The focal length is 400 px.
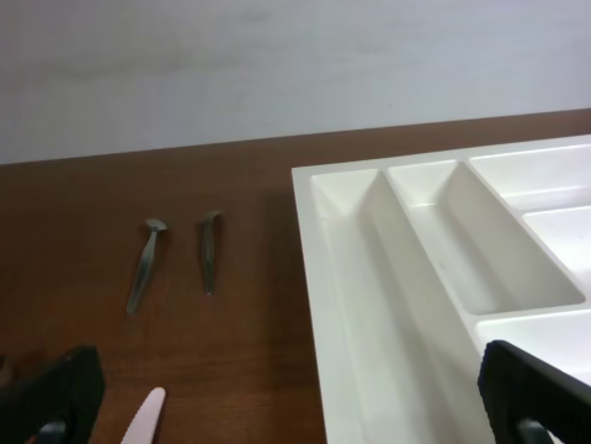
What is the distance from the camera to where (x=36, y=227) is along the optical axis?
1.520 feet

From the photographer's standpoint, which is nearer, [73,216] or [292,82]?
[73,216]

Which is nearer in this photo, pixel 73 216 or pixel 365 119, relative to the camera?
pixel 73 216

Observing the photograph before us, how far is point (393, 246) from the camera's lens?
36.6cm

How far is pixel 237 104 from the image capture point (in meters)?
0.58

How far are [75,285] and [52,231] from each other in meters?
0.12

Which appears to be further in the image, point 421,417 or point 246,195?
point 246,195

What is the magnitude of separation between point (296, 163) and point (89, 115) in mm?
317

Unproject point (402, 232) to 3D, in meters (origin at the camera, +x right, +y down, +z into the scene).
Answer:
(0.093, 0.009, 0.351)

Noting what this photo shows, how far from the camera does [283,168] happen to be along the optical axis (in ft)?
1.73

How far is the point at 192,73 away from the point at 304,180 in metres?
0.27

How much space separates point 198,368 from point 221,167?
1.038ft

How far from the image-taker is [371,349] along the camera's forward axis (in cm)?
29.5

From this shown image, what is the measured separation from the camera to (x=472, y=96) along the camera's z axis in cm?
58.8

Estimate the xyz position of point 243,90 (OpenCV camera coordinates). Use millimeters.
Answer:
(-75, -187, 572)

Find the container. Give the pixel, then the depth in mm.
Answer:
(373, 284), 349 mm

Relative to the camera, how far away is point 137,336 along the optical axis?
1.048ft

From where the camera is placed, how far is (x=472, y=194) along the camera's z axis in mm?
383
